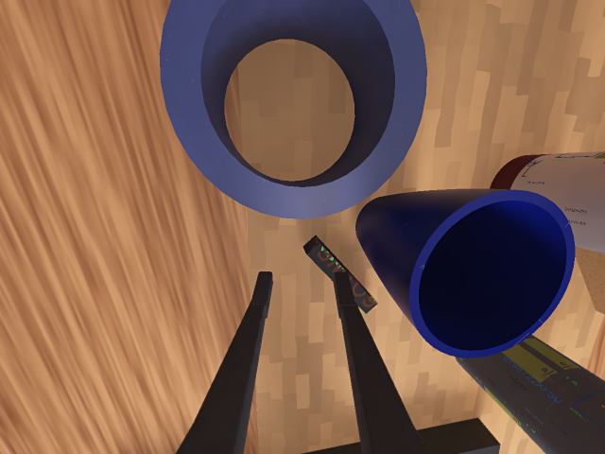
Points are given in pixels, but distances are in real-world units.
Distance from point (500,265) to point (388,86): 9 cm
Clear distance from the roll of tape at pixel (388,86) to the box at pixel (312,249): 2 cm
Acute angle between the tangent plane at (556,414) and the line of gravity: 0 degrees
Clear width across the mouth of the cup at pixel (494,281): 6 cm
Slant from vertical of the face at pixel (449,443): 0 degrees
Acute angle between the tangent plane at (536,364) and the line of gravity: 0 degrees
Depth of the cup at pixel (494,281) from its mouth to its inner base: 8 cm
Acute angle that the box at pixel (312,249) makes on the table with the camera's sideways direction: 48 degrees
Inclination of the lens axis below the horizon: 74 degrees
